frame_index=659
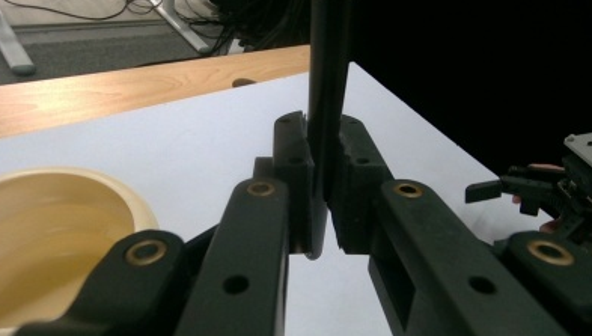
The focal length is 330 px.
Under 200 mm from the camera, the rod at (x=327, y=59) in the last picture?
yes

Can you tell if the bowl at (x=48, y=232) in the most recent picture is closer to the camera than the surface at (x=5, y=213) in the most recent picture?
no

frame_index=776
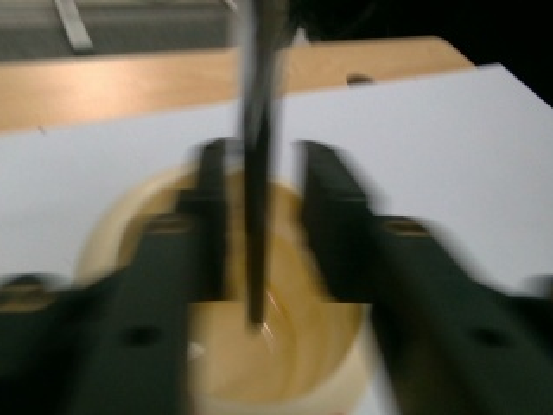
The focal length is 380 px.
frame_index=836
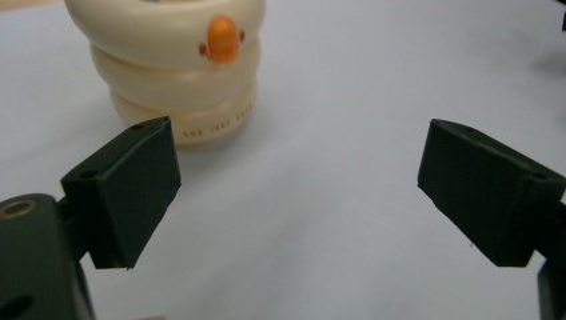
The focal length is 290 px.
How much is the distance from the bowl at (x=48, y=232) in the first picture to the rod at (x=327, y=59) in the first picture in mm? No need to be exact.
approximately 213 mm

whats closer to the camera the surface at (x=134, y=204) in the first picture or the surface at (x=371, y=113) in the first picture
the surface at (x=134, y=204) in the first picture

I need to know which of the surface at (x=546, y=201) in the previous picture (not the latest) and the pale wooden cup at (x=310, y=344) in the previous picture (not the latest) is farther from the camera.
the surface at (x=546, y=201) in the previous picture (not the latest)

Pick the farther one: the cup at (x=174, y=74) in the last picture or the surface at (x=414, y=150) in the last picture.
the surface at (x=414, y=150) in the last picture

